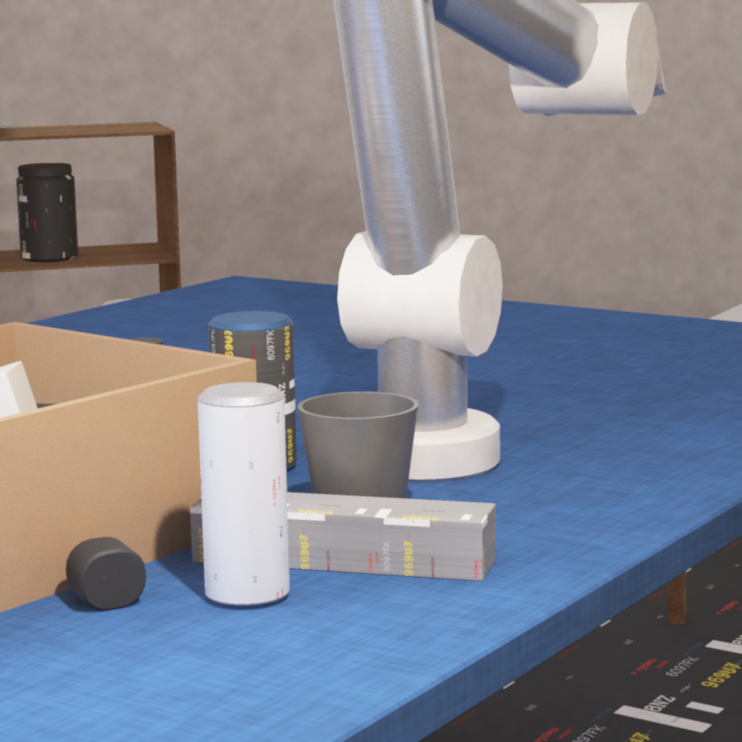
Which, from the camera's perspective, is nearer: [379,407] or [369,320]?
[379,407]

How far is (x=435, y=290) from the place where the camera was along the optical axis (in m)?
1.42

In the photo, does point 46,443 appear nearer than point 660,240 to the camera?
Yes

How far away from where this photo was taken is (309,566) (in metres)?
1.24

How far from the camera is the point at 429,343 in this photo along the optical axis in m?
1.44

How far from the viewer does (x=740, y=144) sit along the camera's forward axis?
463.7 centimetres

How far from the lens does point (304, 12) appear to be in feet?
14.11

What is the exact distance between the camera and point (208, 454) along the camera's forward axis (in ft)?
3.77

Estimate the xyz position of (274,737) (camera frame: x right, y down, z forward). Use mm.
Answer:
(-49, 189, 969)

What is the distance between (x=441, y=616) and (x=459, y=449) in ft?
1.02

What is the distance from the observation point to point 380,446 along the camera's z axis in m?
1.28

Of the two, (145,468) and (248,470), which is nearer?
(248,470)

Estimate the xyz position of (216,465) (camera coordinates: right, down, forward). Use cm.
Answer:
(-9.4, 5.8, 114.7)

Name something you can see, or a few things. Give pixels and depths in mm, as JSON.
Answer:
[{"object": "charger", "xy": [105, 573], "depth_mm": 1161}, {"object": "box", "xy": [383, 536], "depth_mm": 1220}]

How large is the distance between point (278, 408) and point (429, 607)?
0.15 meters

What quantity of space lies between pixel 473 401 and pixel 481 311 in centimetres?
27.1

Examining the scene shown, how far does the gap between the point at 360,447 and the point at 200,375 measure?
11.9cm

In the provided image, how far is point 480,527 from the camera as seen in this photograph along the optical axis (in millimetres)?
1202
